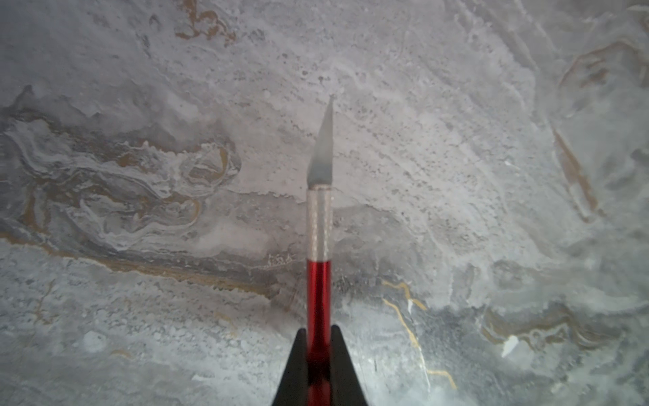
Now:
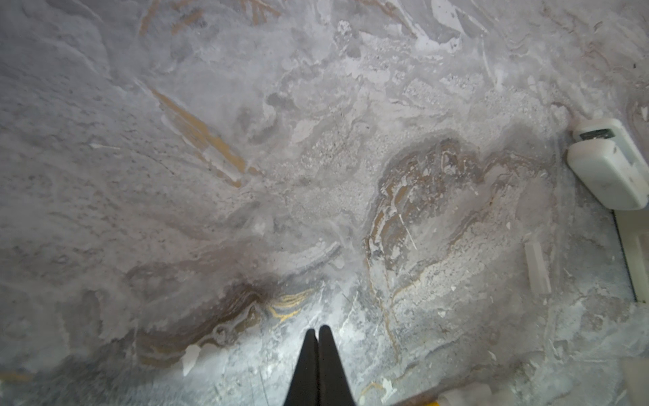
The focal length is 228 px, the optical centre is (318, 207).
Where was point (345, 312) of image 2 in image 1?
[634, 371]
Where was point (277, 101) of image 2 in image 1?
[639, 157]
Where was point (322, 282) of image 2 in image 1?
[624, 333]
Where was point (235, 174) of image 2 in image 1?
[587, 211]
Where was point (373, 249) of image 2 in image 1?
out of view
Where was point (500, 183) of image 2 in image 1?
out of view
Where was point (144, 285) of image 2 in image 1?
[501, 275]
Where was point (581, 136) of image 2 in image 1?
out of view
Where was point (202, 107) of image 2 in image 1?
[581, 149]
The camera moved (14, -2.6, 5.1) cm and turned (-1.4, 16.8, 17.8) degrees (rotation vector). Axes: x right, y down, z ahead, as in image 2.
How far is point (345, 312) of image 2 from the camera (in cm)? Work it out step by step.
In image 1: (634, 371)
Lens distortion: small, but non-square pixels can throw off triangulation
Depth by eye ≈ 13.2 cm
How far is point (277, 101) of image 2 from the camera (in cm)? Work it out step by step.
In image 1: (639, 157)
Lens distortion: small, but non-square pixels can throw off triangulation
Depth by eye ≈ 11.8 cm
